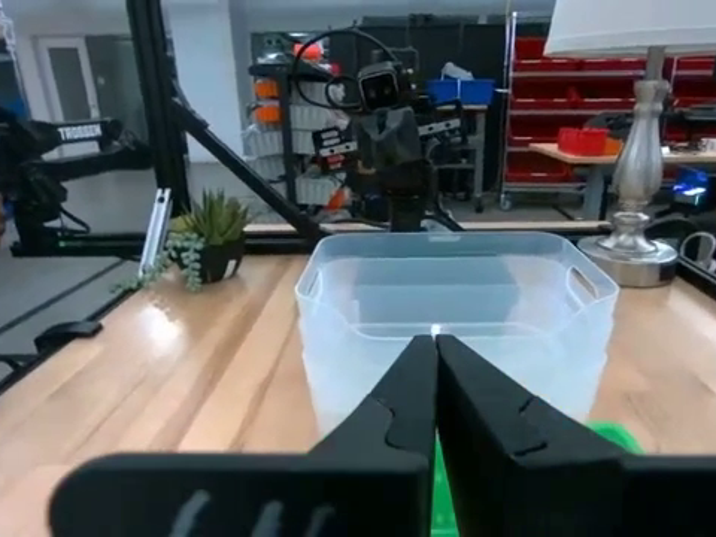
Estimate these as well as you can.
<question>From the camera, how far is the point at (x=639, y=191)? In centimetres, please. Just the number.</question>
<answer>58.7</answer>
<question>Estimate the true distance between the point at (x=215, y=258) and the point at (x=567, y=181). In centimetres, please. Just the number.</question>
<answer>426.1</answer>
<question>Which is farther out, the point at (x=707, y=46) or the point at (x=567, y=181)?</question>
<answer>point at (x=567, y=181)</answer>
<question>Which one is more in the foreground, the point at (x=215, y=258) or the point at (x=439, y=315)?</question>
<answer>point at (x=439, y=315)</answer>
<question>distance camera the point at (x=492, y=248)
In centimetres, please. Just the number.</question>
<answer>38.6</answer>
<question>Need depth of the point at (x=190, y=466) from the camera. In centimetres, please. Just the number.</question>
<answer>3.5</answer>
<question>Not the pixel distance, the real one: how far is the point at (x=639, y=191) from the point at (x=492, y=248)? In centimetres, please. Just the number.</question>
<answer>32.7</answer>
